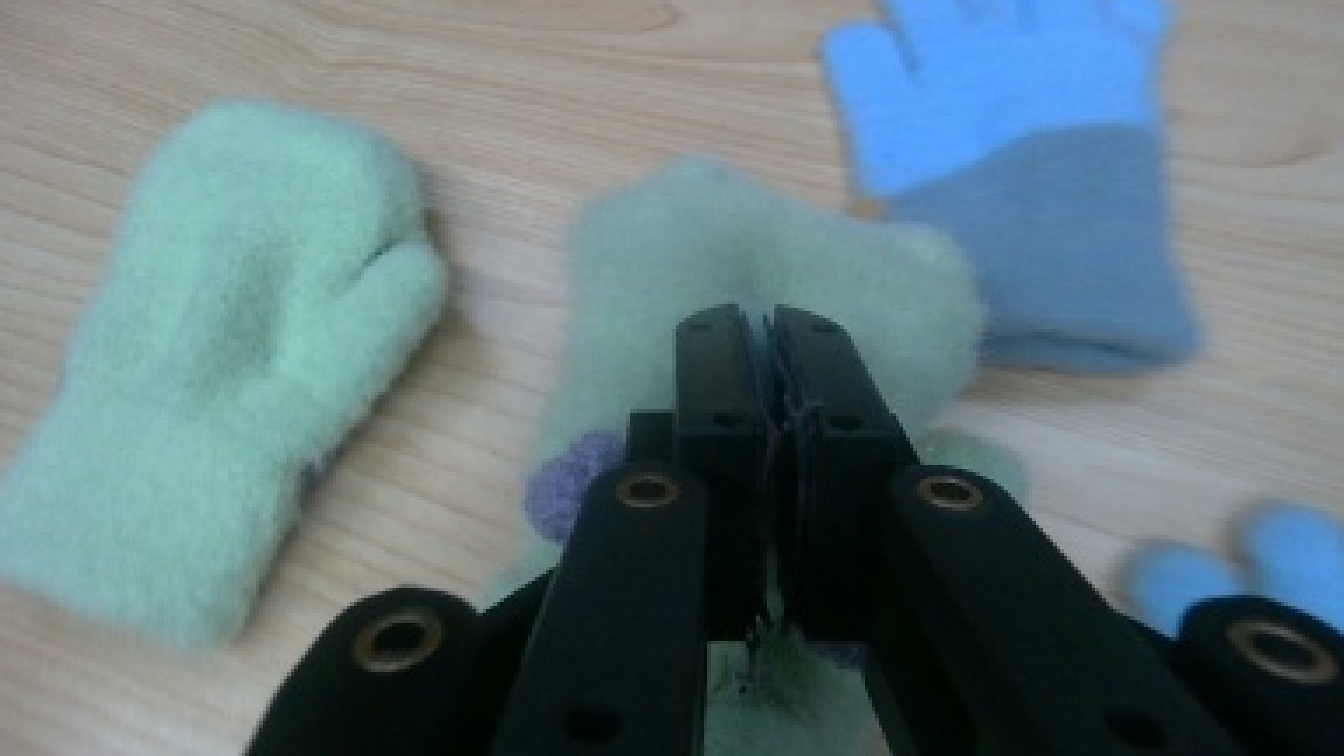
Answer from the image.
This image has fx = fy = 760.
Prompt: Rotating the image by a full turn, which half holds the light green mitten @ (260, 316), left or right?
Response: Left

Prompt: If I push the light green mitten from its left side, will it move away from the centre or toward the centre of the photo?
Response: Toward the centre

